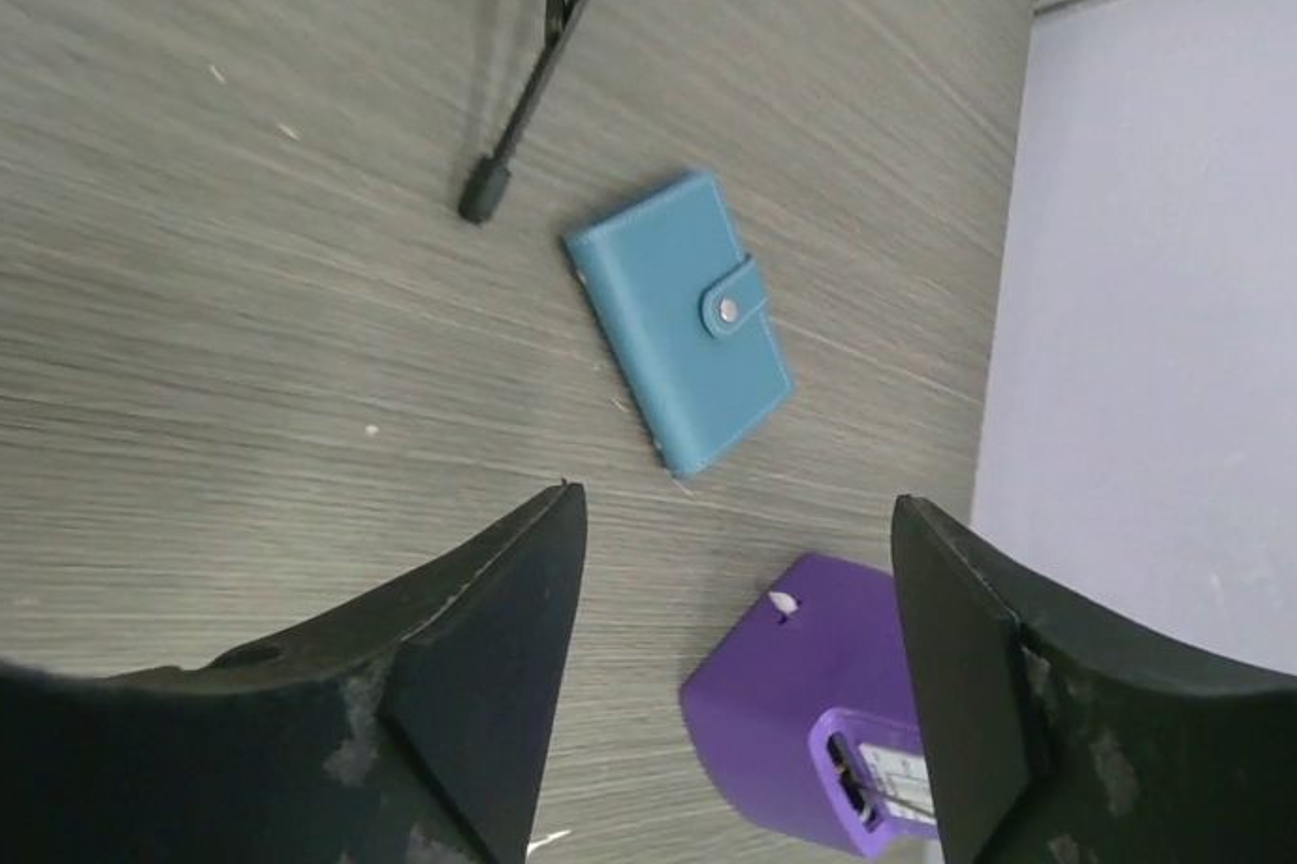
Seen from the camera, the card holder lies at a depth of 31.8 centimeters.
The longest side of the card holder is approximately 10.5 centimeters.
